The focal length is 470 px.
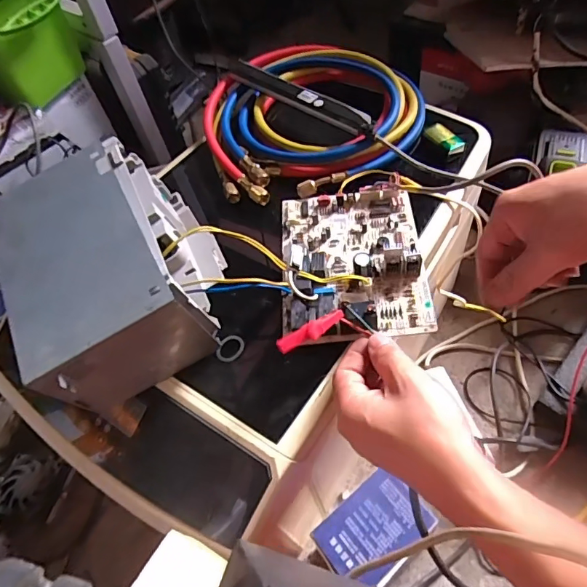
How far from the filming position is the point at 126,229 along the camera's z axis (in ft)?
1.141

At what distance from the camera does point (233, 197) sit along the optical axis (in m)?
0.484

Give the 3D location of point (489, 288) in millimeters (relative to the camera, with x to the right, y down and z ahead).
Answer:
(145, -4, 331)

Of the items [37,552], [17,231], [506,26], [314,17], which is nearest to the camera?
[17,231]

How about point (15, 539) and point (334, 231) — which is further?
point (15, 539)

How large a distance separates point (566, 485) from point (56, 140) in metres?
0.843

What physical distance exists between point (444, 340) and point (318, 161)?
1.205ft

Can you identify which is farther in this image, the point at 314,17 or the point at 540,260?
the point at 314,17

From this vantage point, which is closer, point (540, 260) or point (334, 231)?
point (540, 260)

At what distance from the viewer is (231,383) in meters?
0.375

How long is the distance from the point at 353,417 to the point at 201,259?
0.714 ft

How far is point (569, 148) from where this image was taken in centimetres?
61.5

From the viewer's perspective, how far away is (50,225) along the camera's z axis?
369 mm

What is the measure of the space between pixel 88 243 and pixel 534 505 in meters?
0.336

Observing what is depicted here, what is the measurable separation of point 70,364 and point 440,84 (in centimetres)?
88.1

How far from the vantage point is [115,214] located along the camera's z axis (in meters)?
0.356

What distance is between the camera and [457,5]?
0.769 metres

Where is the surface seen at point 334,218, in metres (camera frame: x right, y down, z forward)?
(0.041, -0.073, 0.449)

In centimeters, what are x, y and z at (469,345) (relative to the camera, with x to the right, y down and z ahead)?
(26.6, 7.9, 67.7)

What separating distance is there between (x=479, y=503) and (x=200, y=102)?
1.130 m

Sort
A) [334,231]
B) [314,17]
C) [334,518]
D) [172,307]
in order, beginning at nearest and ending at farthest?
[172,307]
[334,231]
[334,518]
[314,17]

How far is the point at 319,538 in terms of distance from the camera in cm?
50.0

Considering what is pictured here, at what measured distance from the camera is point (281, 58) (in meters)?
0.580
